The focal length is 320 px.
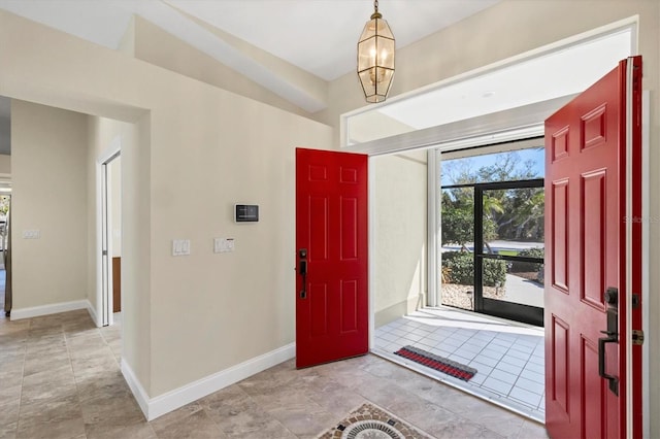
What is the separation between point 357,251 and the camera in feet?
11.1

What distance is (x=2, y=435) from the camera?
212 centimetres

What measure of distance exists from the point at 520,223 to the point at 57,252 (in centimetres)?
696

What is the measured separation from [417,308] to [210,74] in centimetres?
432

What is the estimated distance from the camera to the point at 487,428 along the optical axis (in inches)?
86.7

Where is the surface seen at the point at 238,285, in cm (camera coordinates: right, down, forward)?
(-82, 60, 285)

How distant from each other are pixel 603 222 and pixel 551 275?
2.27ft

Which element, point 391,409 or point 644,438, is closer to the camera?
point 644,438

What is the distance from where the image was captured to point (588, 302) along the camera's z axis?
1612 millimetres

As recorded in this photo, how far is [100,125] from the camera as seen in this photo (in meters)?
4.09

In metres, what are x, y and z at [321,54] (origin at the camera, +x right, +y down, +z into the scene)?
(-0.09, -1.67, 3.19)

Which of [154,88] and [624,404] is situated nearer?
[624,404]

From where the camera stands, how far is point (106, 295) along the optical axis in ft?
14.0

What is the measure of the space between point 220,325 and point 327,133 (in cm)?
230

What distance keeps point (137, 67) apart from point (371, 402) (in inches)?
120

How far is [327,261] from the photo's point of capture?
10.5 feet

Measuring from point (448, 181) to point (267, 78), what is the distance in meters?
3.42

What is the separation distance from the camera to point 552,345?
81.2 inches

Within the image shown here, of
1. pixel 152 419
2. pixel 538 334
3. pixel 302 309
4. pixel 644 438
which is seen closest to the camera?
pixel 644 438

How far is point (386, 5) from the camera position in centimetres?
247

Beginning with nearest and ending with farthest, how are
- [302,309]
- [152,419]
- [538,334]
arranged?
[152,419] → [302,309] → [538,334]

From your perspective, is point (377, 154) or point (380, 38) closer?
point (380, 38)

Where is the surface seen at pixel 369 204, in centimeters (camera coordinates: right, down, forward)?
(44, -17, 349)
